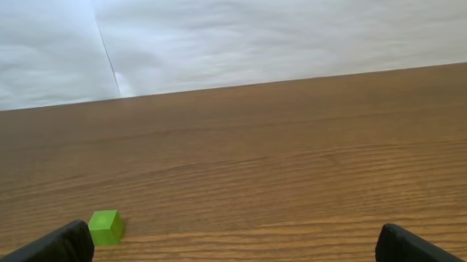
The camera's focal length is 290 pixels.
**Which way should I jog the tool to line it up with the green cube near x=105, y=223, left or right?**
left

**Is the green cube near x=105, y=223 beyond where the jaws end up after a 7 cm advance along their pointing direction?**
yes

